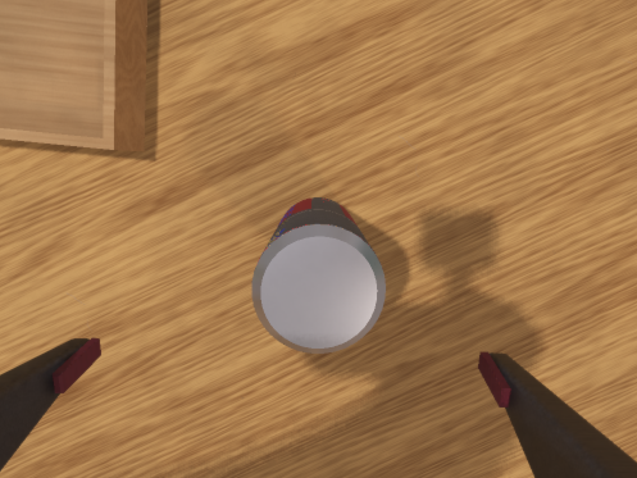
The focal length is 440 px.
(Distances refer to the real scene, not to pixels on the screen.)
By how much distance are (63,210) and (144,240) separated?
2.12 inches

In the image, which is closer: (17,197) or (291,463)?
(17,197)

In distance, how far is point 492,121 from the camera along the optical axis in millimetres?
288

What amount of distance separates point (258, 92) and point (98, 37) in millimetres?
101

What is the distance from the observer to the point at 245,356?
0.316 m

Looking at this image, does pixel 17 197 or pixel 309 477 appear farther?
pixel 309 477

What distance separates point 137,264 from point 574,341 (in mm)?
320

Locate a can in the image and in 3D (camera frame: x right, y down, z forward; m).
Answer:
(318, 280), at (0.000, 0.016, 0.168)

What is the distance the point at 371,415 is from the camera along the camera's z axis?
1.066ft

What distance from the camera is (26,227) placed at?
0.980 ft

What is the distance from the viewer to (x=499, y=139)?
29.0cm

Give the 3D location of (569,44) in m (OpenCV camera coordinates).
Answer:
(0.167, -0.129, 0.279)

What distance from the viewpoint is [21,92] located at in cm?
28.1

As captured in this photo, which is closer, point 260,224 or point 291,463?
point 260,224

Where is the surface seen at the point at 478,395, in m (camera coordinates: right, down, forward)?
(0.121, 0.118, 0.323)

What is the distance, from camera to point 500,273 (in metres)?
0.306

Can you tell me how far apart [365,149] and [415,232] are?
2.65 inches

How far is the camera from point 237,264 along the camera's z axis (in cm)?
30.4
